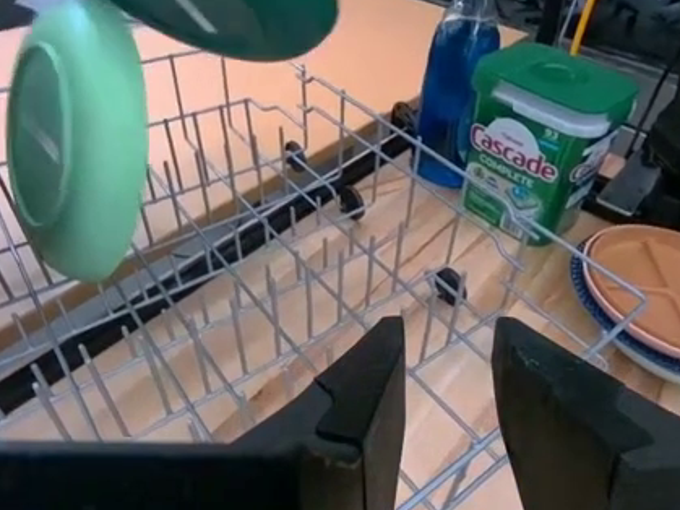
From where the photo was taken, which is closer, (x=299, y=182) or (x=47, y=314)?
(x=47, y=314)

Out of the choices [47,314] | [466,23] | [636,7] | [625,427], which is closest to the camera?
[625,427]

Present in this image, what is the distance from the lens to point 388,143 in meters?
0.802

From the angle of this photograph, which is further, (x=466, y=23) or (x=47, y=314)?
(x=466, y=23)

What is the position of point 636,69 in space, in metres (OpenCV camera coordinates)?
(1.604, -1.005, 2.684)

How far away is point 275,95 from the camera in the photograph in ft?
2.979

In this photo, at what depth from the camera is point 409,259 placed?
2.029 ft

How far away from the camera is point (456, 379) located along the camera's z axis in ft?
1.624

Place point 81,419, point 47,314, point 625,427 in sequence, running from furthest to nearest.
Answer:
point 47,314
point 81,419
point 625,427

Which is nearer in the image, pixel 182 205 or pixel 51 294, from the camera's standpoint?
pixel 51 294

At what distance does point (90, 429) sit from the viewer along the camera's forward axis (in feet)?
1.457

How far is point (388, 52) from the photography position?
1.087 m

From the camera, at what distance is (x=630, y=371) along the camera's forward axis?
0.504 metres

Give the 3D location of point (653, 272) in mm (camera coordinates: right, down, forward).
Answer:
(346, 19, 548)

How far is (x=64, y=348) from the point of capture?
0.488 m

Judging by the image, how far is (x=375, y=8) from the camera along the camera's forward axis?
1.289 m

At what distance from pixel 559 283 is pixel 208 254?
0.398 meters

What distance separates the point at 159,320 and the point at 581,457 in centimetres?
51.2

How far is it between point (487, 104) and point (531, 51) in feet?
0.345

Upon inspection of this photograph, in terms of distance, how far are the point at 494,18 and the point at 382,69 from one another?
0.424m

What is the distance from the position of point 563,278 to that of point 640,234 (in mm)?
100

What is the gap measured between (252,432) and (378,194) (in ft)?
2.156

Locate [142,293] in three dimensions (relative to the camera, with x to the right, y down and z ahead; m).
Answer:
(-0.192, 0.037, 0.533)
